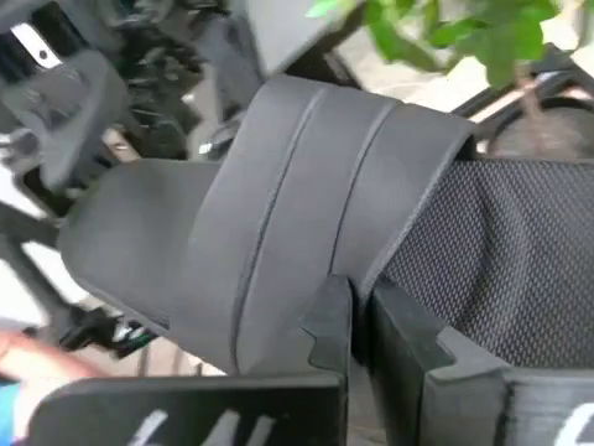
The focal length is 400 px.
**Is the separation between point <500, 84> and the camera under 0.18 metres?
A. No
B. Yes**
A. No

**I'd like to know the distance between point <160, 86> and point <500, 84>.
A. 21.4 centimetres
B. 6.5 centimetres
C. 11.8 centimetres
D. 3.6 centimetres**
A. 21.4 centimetres

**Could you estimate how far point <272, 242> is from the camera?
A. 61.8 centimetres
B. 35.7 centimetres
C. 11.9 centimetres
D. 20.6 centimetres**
C. 11.9 centimetres

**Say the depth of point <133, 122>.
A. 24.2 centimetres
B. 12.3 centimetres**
A. 24.2 centimetres

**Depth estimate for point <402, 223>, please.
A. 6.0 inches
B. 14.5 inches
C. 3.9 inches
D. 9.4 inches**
C. 3.9 inches

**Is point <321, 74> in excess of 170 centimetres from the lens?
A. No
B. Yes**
A. No

